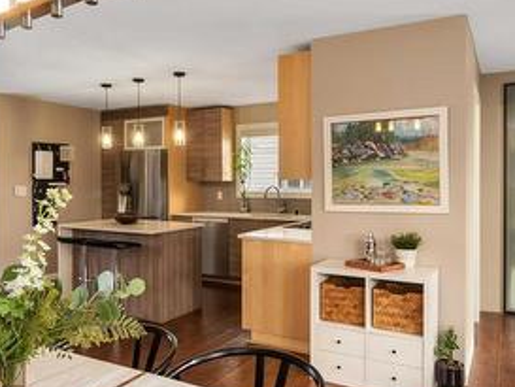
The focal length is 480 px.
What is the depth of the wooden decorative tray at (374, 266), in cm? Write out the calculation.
Edge pixels: (344, 263), (404, 268)
Actual size ≈ 39.2 cm
Size in pixels = √((404 - 344)² + (268 - 263)²) = 60 px
Depth = focal length × actual size / size in pixels = 480 × 39.2 / 60 = 313.6 cm
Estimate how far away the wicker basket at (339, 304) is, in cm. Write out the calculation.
Edge pixels: (341, 276), (341, 324)
Actual size ≈ 31.5 cm
Size in pixels = 324 - 276 = 48 px
Depth = focal length × actual size / size in pixels = 480 × 31.5 / 48 = 315.0 cm
